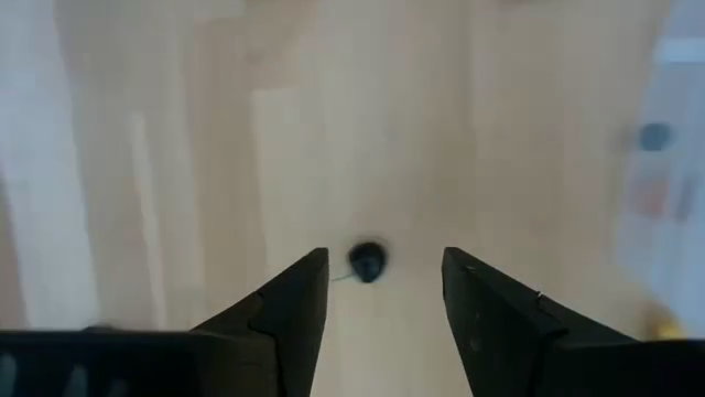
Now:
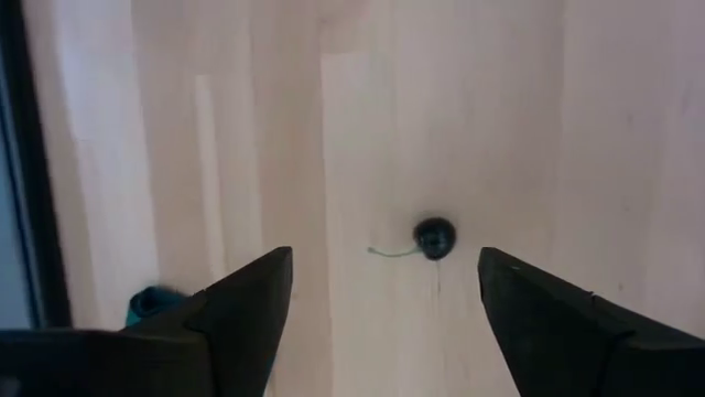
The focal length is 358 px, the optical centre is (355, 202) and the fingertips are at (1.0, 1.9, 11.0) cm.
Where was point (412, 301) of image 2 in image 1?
[351, 324]
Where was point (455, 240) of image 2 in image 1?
[387, 263]
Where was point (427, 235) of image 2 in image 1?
[361, 259]
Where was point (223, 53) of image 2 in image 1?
[157, 92]
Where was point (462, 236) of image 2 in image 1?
[394, 258]
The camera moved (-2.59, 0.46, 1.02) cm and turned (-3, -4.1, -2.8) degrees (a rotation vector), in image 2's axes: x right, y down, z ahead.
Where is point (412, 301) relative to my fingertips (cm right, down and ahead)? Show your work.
Match in image 1: (351, 324)
Lens distortion: small
With the camera's turn undone = (351, 324) rotated by (3, 4.1, 2.8) degrees = (371, 304)
Disparity in x = 371 - 412 = -41 px
Pixels from centre = 371 - 355 = 16 px
Depth = (focal length * move right - pixels from centre * move ahead) / disparity = (358 * (-2.59) - 16 * 1.02) / (-41) = (-927.22 - 16.32) / (-41) = -943.54 / (-41) = 23.0 cm
Right of the camera = (x - centre x) * depth / focal length = (412 - 355) * 23.0 / 358 = 3.7 cm
Down from the camera = (y - centre y) * depth / focal length = (301 - 202) * 23.0 / 358 = 6.4 cm
From the fingertips = (right, down, depth) - fingertips = (3.7, 6.4, 23.0) - (1.0, 1.9, 11.0) = (2.7, 4.5, 12.0) cm
Is that point where the fingertips would close? no
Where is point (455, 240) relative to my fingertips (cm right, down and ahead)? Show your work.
Match in image 1: (387, 263)
Lens distortion: small
With the camera's turn undone = (387, 263) rotated by (3, 4.1, 2.8) degrees = (410, 246)
Disparity in x = 410 - 455 = -45 px
Pixels from centre = 410 - 355 = 55 px
Depth = (focal length * move right - pixels from centre * move ahead) / disparity = (358 * (-2.59) - 55 * 1.02) / (-45) = (-927.22 - 56.1) / (-45) = -983.32 / (-45) = 21.9 cm
Right of the camera = (x - centre x) * depth / focal length = (455 - 355) * 21.9 / 358 = 6.1 cm
Down from the camera = (y - centre y) * depth / focal length = (240 - 202) * 21.9 / 358 = 2.3 cm
From the fingertips = (right, down, depth) - fingertips = (6.1, 2.3, 21.9) - (1.0, 1.9, 11.0) = (5.1, 0.4, 10.9) cm
Is that point where the fingertips would close? no
